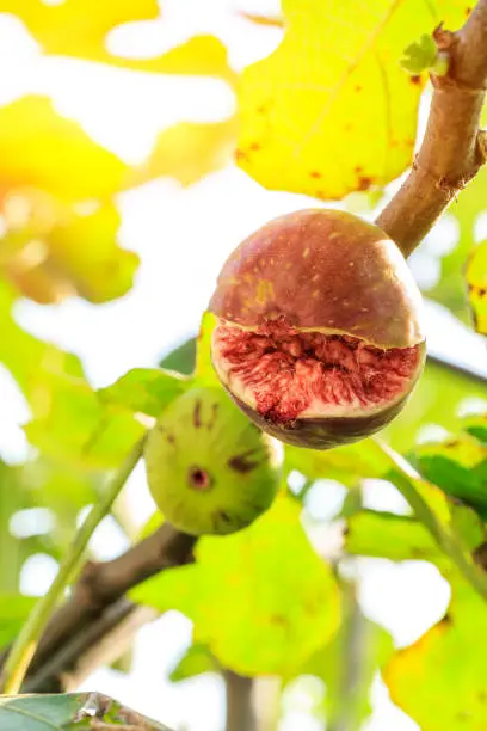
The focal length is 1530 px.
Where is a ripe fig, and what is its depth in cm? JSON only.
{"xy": [319, 329], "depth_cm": 33.5}
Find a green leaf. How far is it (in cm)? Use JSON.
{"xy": [254, 594], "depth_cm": 47.4}
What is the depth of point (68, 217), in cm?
55.0
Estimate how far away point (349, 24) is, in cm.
38.5
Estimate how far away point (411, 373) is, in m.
0.343
